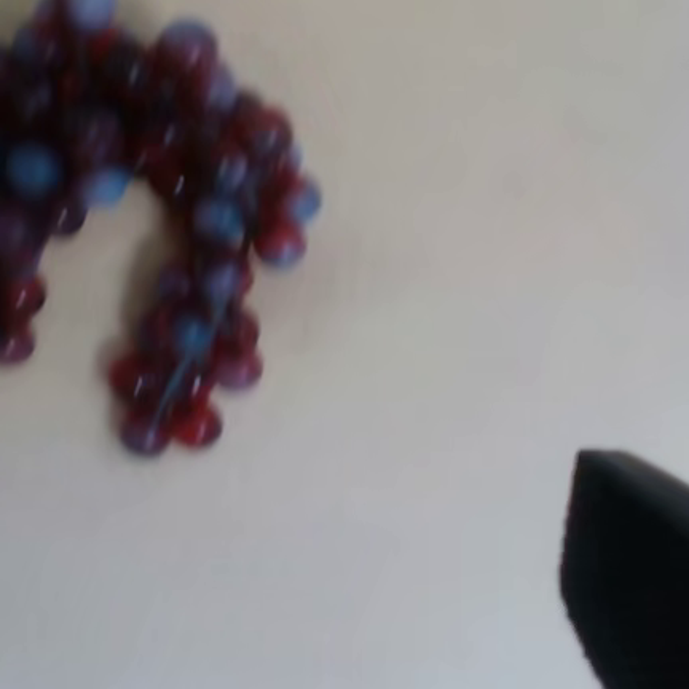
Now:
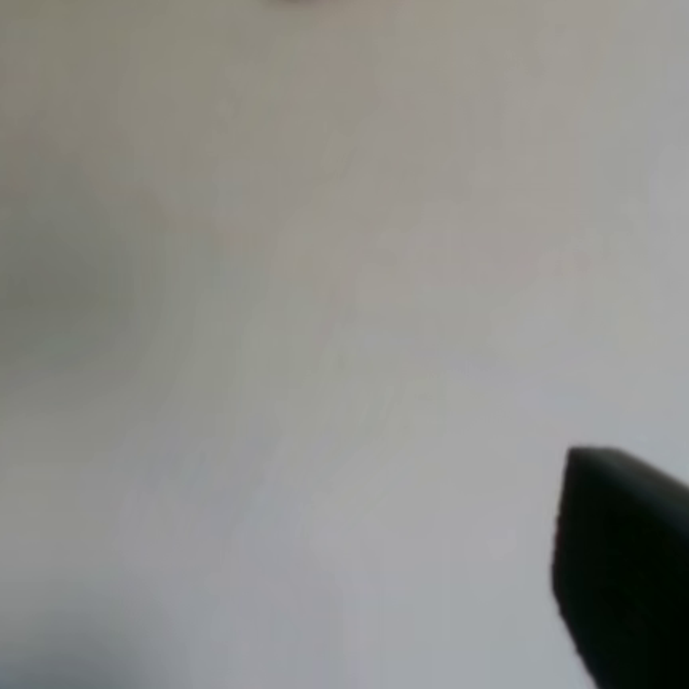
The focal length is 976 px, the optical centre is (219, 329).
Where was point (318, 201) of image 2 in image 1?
out of view
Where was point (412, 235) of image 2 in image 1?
out of view
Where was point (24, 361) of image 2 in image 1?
out of view
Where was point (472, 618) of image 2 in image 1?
out of view
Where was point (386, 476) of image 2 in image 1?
out of view
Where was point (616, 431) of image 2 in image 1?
out of view
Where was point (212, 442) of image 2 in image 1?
out of view
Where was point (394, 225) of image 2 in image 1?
out of view
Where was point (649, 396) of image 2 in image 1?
out of view
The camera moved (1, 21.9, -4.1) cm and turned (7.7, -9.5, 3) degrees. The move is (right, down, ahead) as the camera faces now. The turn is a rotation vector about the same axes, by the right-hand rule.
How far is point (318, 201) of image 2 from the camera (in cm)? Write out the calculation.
In image 1: out of view, so can't triangulate
Depth ~ 35.5 cm
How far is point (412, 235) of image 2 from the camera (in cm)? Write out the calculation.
In image 1: out of view, so can't triangulate
Depth ~ 35.3 cm
